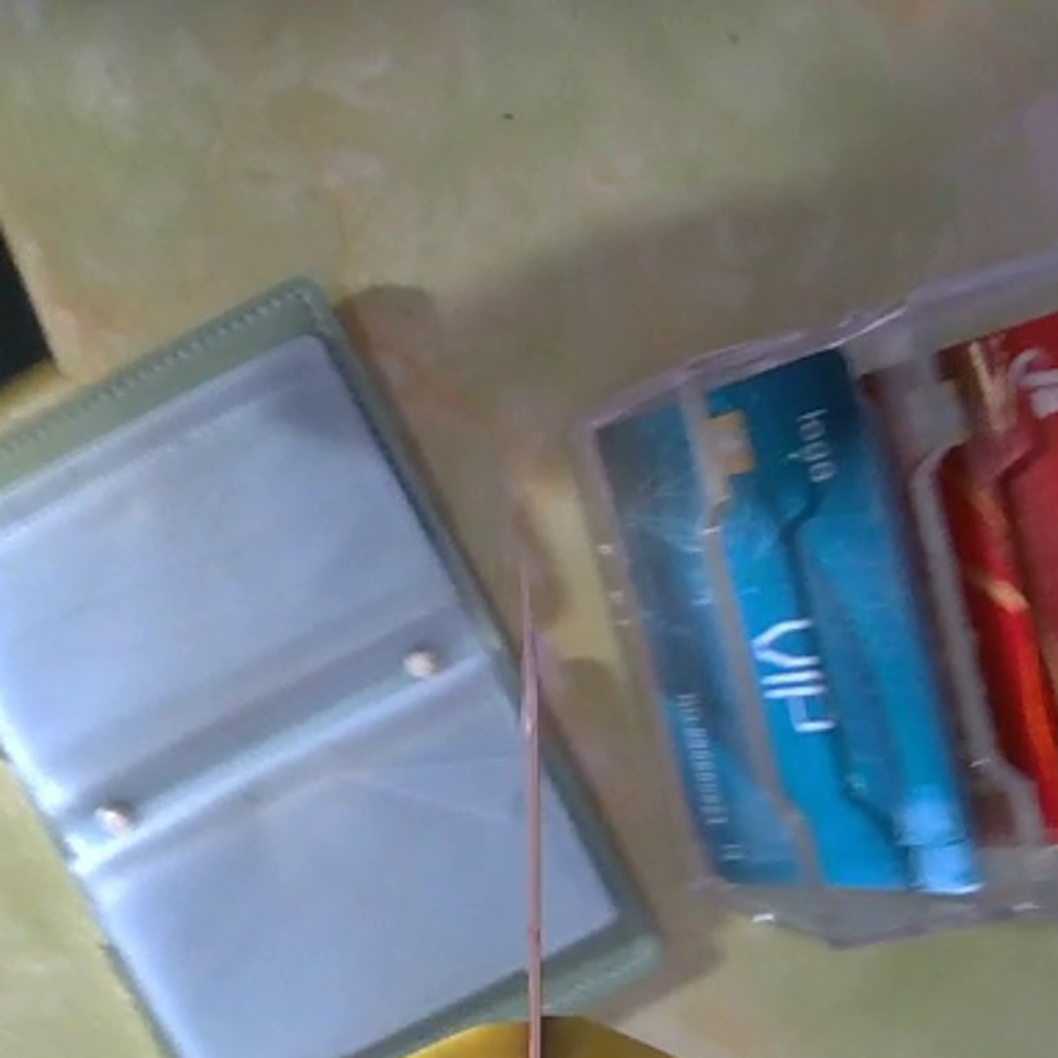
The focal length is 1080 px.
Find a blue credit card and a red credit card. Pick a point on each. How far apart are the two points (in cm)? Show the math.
Blue credit card: pixel (854, 740), depth ≈ 18.9 cm
Red credit card: pixel (1045, 513), depth ≈ 17.1 cm
Offset in the image plane ≈ 4.5 cm
Depth offset = 18.9 − 17.1 = 1.8 cm
Total distance = √(offset in the image plane² + depth offset²) = √(4.5² + 1.8²) = 4.8 cm
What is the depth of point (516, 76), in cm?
21.5
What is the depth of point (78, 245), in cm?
21.7
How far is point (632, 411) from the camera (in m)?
0.209
